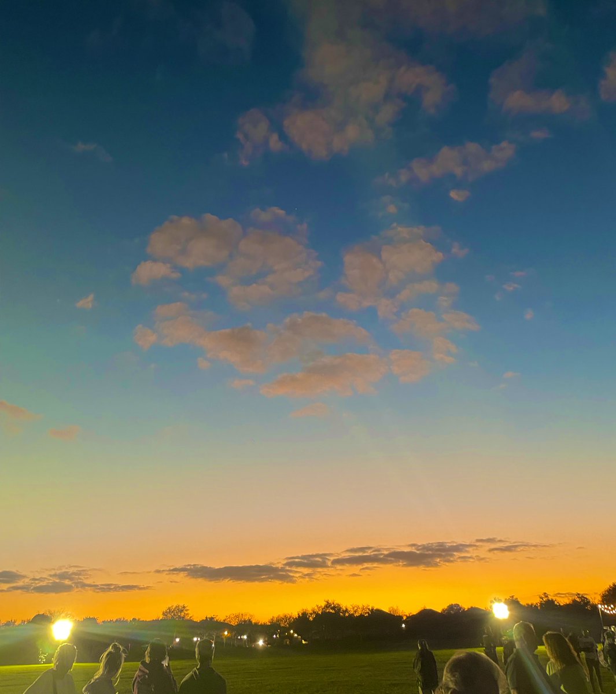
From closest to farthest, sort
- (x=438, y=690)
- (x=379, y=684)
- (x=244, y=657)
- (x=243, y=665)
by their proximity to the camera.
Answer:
1. (x=438, y=690)
2. (x=379, y=684)
3. (x=243, y=665)
4. (x=244, y=657)

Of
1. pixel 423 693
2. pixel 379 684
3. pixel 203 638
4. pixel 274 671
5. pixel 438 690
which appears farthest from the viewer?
pixel 274 671

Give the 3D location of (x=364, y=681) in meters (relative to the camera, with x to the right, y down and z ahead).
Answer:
(3.25, 19.20, 29.44)

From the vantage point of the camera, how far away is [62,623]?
1285 cm

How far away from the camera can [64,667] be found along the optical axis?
730 cm

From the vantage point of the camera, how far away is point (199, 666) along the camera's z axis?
693 cm

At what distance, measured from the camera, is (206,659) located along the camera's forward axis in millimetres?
6988

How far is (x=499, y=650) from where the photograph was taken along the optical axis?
185 feet

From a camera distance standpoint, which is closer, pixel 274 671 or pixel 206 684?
pixel 206 684

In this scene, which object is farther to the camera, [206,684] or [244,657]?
[244,657]

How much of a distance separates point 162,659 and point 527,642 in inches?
231

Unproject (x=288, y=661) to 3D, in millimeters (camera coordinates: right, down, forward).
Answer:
(-2123, 33996, 55375)

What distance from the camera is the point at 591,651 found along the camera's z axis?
1655 cm

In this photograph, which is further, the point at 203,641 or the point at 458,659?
the point at 203,641

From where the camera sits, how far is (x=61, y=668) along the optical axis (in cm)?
724

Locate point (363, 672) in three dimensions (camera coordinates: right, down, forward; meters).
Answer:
(3.93, 23.03, 36.31)

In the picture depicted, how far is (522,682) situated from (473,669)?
193 inches

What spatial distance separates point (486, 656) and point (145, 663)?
7.12m

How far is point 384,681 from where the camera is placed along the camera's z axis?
28.7 metres

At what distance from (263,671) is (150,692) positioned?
1494 inches

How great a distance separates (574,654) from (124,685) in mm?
29491

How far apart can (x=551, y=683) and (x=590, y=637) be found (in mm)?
12484

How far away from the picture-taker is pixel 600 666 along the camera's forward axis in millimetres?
29859
